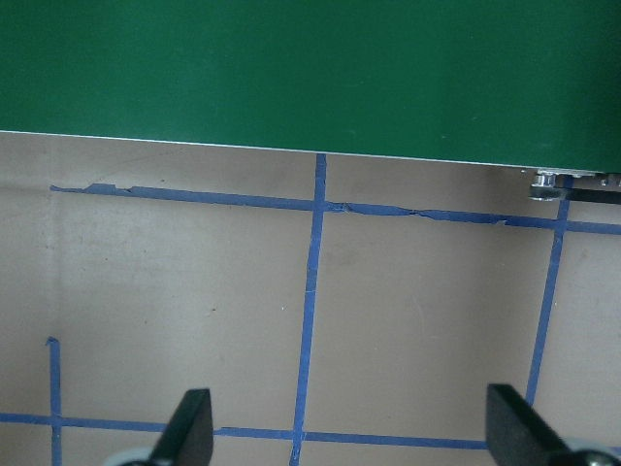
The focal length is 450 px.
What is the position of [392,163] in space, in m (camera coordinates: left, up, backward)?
(-0.076, 0.066, -0.427)

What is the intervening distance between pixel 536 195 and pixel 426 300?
0.141 metres

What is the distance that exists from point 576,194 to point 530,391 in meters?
0.218

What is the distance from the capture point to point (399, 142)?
350mm

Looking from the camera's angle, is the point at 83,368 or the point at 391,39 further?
the point at 83,368

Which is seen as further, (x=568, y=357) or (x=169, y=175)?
(x=568, y=357)

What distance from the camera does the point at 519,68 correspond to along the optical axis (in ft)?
1.137

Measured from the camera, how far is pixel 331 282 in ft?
1.461

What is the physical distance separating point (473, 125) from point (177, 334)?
33.4 cm

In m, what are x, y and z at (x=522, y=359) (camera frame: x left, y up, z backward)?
(-0.217, -0.131, -0.466)

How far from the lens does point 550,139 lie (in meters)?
0.354

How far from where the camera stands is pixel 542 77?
0.348m

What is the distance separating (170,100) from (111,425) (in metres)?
0.339

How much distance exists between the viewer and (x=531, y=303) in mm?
456

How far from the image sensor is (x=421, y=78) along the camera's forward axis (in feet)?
1.132

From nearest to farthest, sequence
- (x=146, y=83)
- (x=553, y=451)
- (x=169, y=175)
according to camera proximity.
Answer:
(x=553, y=451) < (x=146, y=83) < (x=169, y=175)

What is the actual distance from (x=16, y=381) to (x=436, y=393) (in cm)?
42.8

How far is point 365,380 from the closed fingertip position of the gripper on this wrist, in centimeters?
32.1

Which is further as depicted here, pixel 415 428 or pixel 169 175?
pixel 415 428

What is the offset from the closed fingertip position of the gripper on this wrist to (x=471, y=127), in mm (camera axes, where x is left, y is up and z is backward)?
(-111, 140, -191)

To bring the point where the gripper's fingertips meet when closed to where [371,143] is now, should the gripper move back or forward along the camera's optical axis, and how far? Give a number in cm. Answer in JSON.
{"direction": "forward", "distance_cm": 18.9}

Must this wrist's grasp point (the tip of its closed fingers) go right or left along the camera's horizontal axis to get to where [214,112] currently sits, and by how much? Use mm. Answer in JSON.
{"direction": "left", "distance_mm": 86}

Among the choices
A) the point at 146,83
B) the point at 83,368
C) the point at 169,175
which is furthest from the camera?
the point at 83,368

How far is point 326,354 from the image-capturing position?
458mm

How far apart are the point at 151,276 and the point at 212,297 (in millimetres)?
61

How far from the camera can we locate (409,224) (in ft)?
1.437

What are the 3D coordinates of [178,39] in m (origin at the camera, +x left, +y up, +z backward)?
(0.100, 0.144, -0.336)
